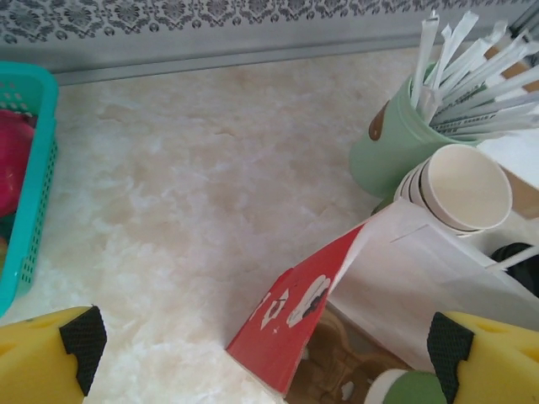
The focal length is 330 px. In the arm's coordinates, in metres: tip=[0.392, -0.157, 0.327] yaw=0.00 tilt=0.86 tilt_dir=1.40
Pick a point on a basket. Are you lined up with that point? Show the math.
Basket: pixel (40, 177)
Spot straight below the gripper: (213, 334)
Error right in the image ≈ -0.172 m
Error up in the image ≈ 0.133 m
Image right, in the arm's axes = (cos(yaw), sin(yaw)) = (cos(0.00), sin(0.00)) = (1.000, 0.000)
Image up, in the arm's axes = (-sin(yaw), cos(yaw)) = (0.000, 1.000)
Move = error right · image right + error up · image up = -0.172 · (1.000, 0.000) + 0.133 · (0.000, 1.000) = (-0.172, 0.133) m
New position = tip + move = (0.392, -0.157) + (-0.172, 0.133) = (0.220, -0.024) m
Length of the move = √((-0.172)² + 0.133²) = 0.217 m
Lined up (within 0.02 m)? 0.217 ≥ 0.02, so no
